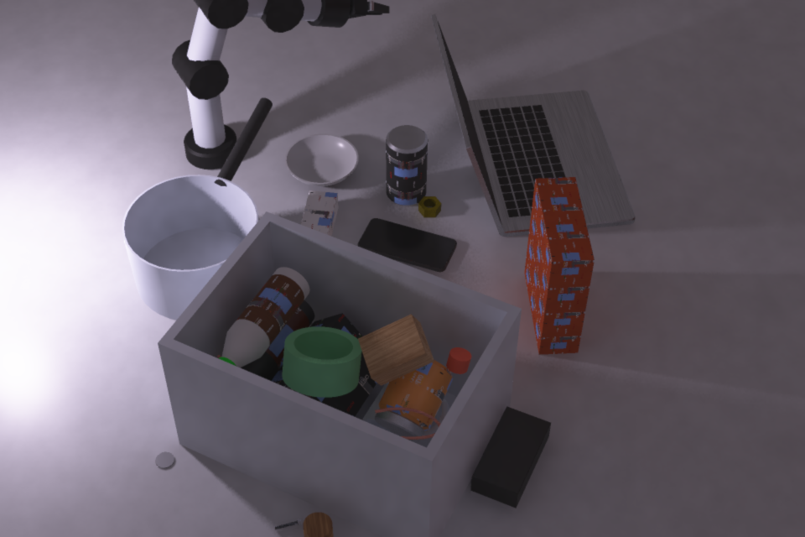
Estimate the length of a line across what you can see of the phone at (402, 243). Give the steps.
Real span ~ 14.7 cm
Opposite edges: (363, 232), (451, 257)
Span in the image = sqrt((451 - 363)**2 + (257 - 232)**2) = 91 px
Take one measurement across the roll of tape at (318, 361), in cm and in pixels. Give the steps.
Real span ~ 9.6 cm
Opposite edges: (283, 357), (359, 366)
Span in the image = sqrt((359 - 283)**2 + (366 - 357)**2) = 77 px
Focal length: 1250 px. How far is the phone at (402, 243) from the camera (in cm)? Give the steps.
Distance = focal length * real span / span in the image = 1250 * 14.7 / 91 = 201.9 cm
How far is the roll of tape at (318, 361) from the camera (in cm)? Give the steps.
Distance = focal length * real span / span in the image = 1250 * 9.6 / 77 = 155.8 cm
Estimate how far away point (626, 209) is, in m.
2.014
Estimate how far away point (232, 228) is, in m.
1.974
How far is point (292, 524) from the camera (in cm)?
162.9
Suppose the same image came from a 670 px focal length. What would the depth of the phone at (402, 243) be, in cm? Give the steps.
Distance = focal length * real span / span in the image = 670 * 14.7 / 91 = 108.2 cm
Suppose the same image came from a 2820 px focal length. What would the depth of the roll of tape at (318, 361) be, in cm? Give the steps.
Distance = focal length * real span / span in the image = 2820 * 9.6 / 77 = 351.6 cm
